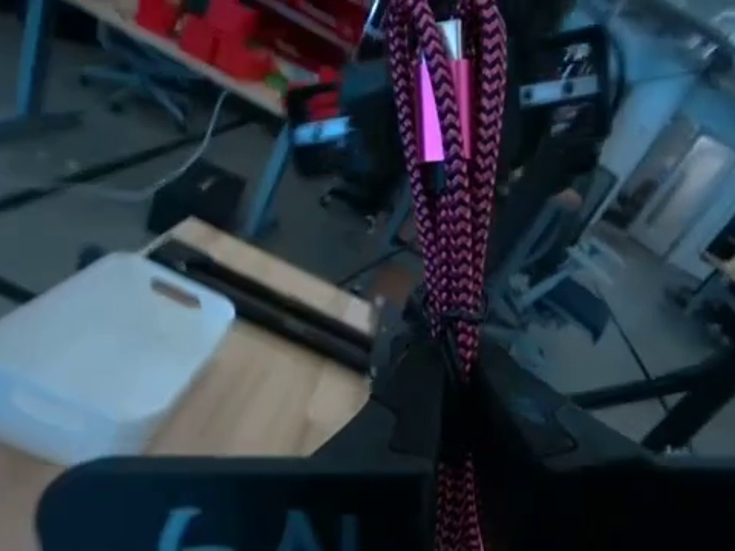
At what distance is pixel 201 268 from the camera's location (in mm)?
696

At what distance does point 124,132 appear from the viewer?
308.8cm

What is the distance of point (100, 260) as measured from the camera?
1.700 ft

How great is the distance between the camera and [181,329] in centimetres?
56.2

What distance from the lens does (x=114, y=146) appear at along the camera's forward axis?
9.500ft

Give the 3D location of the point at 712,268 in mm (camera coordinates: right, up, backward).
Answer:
(3534, 73, -4736)

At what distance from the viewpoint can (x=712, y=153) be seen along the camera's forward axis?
4.476 metres

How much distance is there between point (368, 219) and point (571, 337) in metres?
1.692

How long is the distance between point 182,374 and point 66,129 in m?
2.814

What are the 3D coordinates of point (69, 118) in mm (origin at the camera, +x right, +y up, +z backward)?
(-1630, 865, -2880)

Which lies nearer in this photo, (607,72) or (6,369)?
(607,72)

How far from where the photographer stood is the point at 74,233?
2109mm

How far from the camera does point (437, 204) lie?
0.318 ft

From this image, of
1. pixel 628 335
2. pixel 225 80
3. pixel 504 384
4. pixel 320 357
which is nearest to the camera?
pixel 504 384

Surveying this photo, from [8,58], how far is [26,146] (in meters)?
1.131

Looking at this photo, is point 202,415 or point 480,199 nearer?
point 480,199

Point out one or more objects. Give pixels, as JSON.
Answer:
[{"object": "grip", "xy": [449, 401]}]

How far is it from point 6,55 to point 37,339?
12.038 ft
